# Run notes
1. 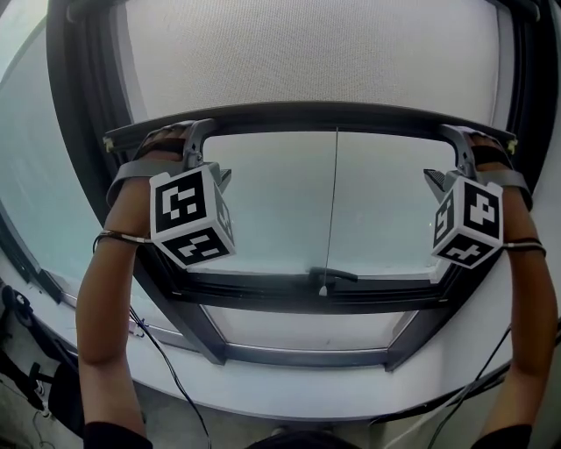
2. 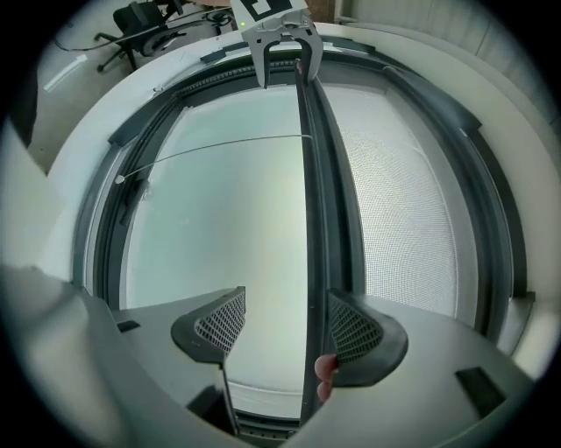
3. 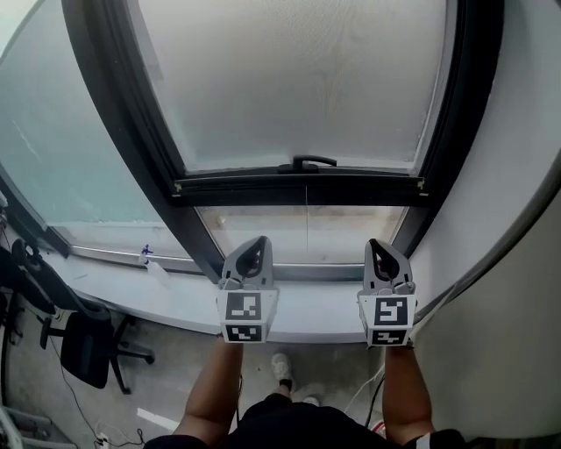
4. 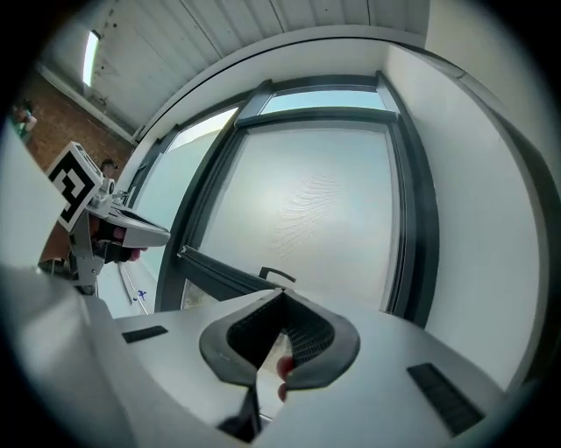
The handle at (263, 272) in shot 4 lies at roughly 0.413 metres from the camera.
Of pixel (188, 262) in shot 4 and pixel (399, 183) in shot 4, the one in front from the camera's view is pixel (399, 183) in shot 4.
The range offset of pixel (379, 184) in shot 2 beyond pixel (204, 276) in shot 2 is 0.031 metres.
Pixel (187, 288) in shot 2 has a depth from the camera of 0.170 metres.
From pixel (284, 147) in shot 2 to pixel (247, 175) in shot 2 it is 0.086 metres.
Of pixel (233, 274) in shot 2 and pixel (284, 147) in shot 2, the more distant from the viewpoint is pixel (284, 147) in shot 2.
